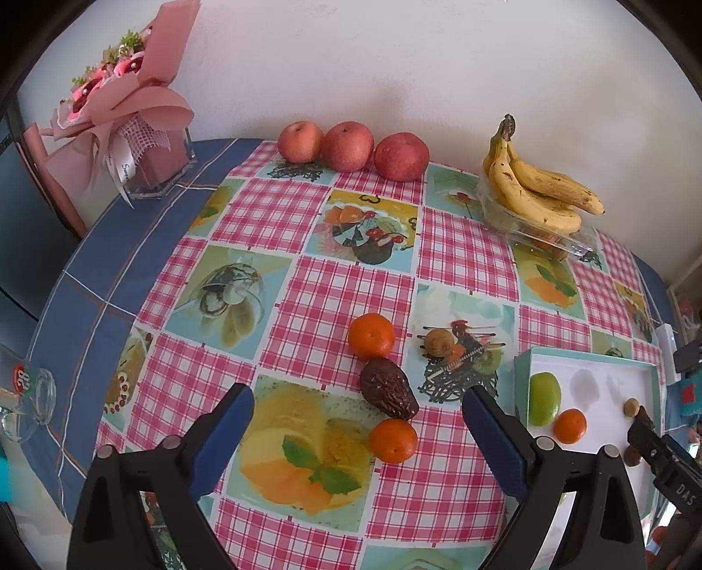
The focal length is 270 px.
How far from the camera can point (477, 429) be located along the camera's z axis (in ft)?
0.303

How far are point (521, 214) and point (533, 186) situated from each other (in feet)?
0.199

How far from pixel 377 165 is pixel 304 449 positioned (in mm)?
354

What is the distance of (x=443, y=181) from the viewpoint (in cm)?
36.7

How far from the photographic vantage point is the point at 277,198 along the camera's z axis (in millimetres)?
318

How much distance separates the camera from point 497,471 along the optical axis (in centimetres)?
7.2

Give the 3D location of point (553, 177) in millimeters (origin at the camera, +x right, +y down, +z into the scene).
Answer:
(260, -173, 252)

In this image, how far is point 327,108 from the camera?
0.351m

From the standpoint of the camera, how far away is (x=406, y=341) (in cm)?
24.3

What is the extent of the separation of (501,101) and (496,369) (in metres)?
0.376

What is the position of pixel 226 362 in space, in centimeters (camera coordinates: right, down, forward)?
(-11.8, 4.9, 22.3)

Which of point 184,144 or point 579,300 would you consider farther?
point 184,144

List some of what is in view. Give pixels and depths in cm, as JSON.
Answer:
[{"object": "dark wrinkled date", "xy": [388, 389], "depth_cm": 19.4}]

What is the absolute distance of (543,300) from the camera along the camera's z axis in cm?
26.5

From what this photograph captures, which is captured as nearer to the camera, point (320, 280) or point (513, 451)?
point (513, 451)

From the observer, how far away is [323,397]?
215 mm

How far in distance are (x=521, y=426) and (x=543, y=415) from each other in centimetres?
16.1

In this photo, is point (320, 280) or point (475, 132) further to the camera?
point (475, 132)
